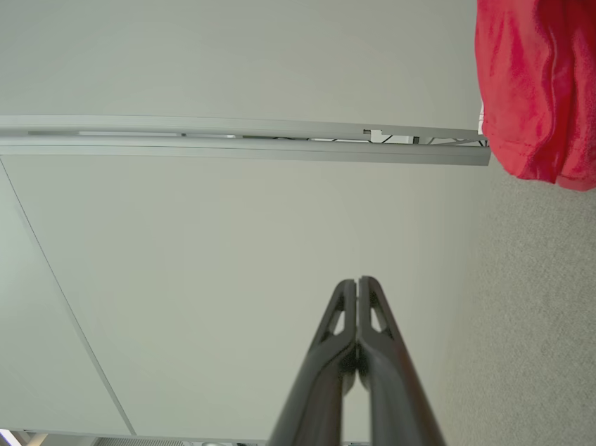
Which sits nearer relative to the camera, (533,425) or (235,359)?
(533,425)

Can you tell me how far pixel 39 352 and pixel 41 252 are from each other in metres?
0.342

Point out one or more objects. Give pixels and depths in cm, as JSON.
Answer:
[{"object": "garment", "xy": [559, 82], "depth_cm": 14.4}]

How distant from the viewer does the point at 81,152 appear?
2.549 ft

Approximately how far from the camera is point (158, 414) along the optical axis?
106.9 cm

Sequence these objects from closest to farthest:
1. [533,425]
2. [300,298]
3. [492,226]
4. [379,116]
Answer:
[533,425], [492,226], [379,116], [300,298]

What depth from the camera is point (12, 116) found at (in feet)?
2.535

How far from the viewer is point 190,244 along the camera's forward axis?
832mm

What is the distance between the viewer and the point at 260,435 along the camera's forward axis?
1.044 metres

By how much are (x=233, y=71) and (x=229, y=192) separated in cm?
23.3

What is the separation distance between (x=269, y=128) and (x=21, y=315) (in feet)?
2.750

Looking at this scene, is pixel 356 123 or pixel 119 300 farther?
pixel 119 300

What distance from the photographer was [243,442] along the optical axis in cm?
107.0

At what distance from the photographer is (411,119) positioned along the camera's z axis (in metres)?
0.672

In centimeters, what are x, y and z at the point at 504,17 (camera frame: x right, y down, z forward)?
(11.3, -11.4, 18.3)

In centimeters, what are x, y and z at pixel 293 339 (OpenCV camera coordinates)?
(-1.5, 30.9, 90.0)

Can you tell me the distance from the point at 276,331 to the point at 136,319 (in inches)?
14.11

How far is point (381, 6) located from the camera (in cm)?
60.6
